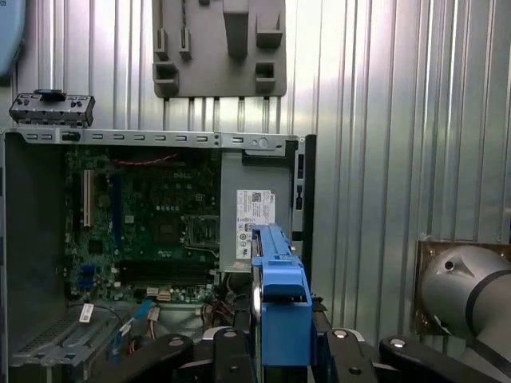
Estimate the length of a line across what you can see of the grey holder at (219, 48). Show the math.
True span: about 20.1 cm
Opposite edges: (153, 49), (285, 49)
Apparent span = 285 - 153 = 132 px
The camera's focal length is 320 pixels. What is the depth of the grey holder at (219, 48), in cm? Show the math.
Depth = focal length * true span / apparent span = 320 * 20.1 / 132 = 48.7 cm
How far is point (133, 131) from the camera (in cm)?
32.9
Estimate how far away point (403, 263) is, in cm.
51.9
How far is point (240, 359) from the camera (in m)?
0.09
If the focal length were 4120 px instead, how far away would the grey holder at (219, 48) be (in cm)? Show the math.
Depth = focal length * true span / apparent span = 4120 * 20.1 / 132 = 627.4 cm
